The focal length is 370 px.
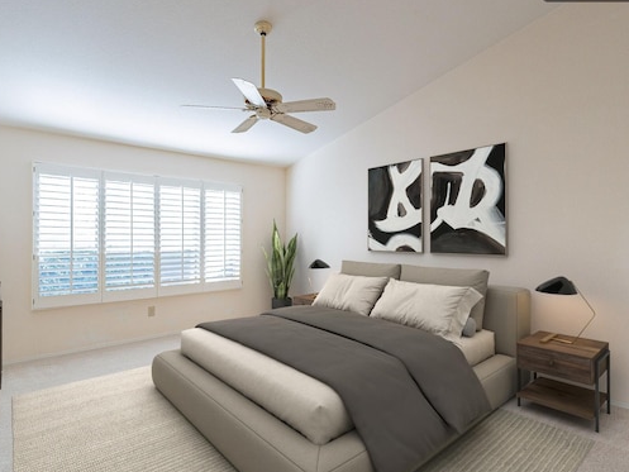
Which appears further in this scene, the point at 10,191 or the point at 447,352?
the point at 10,191

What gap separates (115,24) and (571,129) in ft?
11.8

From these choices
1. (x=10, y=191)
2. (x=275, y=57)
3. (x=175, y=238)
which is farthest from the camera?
(x=175, y=238)

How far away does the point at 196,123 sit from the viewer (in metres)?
4.19

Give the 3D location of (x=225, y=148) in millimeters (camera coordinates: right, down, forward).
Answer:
(-1187, -1179, 5004)

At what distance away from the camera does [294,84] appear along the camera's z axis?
3.56 metres

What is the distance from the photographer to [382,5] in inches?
109

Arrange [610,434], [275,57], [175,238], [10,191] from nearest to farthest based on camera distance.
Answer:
[610,434]
[275,57]
[10,191]
[175,238]

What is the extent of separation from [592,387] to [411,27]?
3.29 metres

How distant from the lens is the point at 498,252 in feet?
11.2

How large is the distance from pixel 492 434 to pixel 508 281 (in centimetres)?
147

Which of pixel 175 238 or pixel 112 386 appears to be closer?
pixel 112 386

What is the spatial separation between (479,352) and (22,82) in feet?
14.4

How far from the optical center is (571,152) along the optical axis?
301cm

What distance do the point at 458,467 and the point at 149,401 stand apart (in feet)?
7.73

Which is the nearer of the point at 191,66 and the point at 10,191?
the point at 191,66

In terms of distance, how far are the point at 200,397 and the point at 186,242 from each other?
299 centimetres

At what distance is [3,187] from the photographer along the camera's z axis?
390 centimetres

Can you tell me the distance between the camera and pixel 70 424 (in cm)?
268

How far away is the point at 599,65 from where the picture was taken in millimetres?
2856

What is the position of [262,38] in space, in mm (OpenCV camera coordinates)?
(-398, -1532, 2866)

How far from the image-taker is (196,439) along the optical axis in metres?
2.45

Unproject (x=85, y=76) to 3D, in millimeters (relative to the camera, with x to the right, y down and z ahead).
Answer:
(-1909, -1333, 3134)
